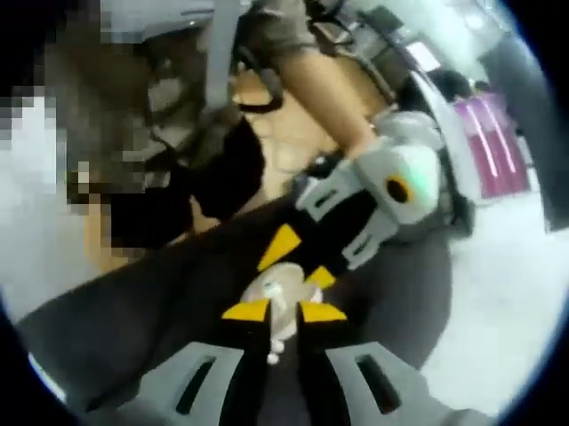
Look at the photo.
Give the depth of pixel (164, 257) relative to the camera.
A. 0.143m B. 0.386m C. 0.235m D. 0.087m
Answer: A. 0.143m
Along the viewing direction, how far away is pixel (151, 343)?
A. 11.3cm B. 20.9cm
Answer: A. 11.3cm
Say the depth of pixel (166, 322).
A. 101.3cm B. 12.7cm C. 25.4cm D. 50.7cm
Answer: B. 12.7cm
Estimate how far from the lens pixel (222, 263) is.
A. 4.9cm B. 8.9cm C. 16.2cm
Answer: C. 16.2cm
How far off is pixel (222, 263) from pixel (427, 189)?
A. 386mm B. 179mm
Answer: B. 179mm
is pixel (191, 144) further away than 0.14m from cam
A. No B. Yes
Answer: B. Yes
